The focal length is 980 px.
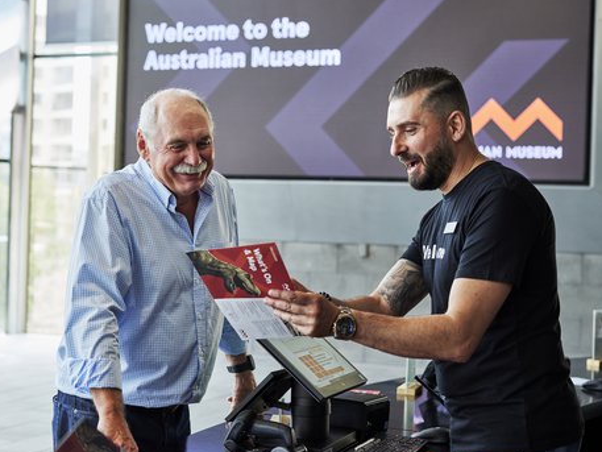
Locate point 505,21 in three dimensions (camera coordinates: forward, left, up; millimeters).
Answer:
(7996, -1659, 1659)

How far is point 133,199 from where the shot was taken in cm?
263

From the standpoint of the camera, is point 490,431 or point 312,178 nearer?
point 490,431

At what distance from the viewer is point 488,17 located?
8044 millimetres

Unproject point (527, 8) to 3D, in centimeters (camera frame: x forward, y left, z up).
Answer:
(790, -182, 174)

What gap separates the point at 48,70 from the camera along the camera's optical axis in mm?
11096

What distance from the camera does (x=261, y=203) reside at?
889 cm

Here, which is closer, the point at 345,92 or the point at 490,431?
the point at 490,431

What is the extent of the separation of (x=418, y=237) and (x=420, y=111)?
1.67 feet

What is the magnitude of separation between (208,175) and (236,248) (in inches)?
28.2

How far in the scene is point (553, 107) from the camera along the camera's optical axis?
310 inches

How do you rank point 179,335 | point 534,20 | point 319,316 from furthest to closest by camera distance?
point 534,20 > point 179,335 > point 319,316

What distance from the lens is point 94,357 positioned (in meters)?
2.37

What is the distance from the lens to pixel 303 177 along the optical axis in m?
8.67

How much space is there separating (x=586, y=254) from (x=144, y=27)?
4.51 metres

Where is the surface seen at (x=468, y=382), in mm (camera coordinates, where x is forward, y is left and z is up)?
(2225, -380, -357)

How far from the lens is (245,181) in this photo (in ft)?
29.0

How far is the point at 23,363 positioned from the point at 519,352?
7571 mm

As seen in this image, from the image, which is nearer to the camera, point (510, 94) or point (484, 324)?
point (484, 324)

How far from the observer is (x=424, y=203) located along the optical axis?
8384mm

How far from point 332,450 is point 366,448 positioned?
0.18 metres

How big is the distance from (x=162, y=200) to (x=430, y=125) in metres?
0.79

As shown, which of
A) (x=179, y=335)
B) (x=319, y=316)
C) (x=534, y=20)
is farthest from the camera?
(x=534, y=20)
